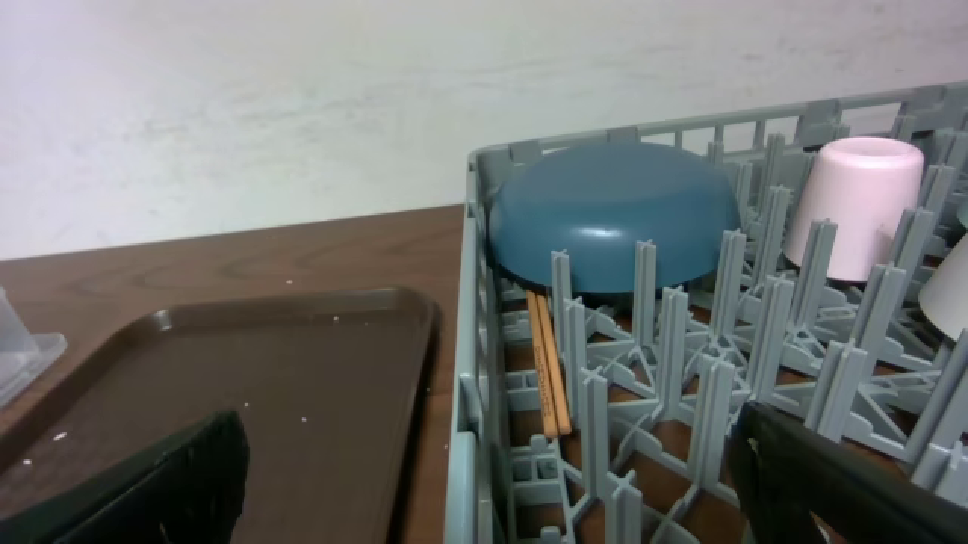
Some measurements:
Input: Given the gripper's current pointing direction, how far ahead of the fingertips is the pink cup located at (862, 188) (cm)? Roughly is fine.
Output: 24
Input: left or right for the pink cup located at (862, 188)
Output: right
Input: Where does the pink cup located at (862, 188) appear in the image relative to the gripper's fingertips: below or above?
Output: above
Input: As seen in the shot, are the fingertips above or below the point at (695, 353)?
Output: below
